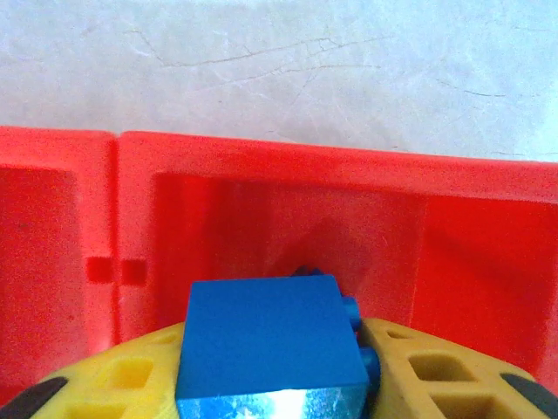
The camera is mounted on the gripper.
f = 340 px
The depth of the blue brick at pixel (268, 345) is 0.074 meters.
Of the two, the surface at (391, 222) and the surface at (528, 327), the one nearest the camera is the surface at (528, 327).
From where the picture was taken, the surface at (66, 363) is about 0.174 meters away.
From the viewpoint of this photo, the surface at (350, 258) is 0.162 meters away.
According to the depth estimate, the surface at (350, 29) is 0.149 meters from the camera.
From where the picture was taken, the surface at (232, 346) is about 0.074 meters away.
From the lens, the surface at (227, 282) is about 0.092 meters away.
